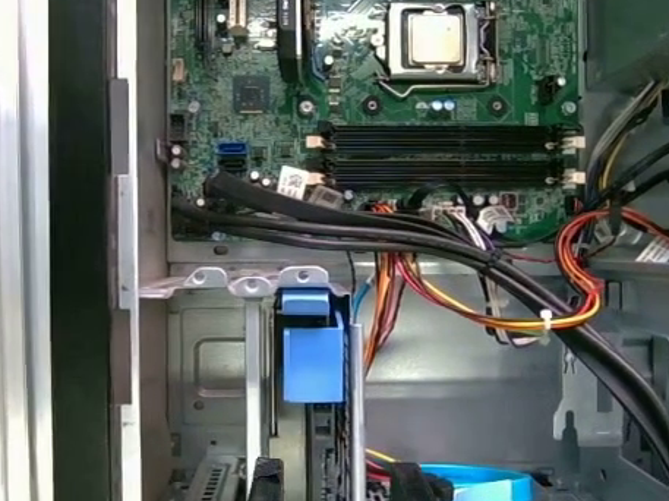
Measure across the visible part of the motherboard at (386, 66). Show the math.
Physical size ≈ 24.4 cm
Edge pixels: (171, 65), (578, 68)
Apparent size = √((578 - 171)² + (68 - 65)²) = 407 px
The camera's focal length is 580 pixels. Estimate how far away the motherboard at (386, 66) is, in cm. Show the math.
Distance = focal length · physical size / apparent size = 580 · 24.4 / 407 = 34.8 cm
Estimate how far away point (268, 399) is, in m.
0.210
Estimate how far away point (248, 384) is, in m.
0.206
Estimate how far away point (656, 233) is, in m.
0.303
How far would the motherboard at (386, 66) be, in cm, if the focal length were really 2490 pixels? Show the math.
Distance = focal length · physical size / apparent size = 2490 · 24.4 / 407 = 149.3 cm
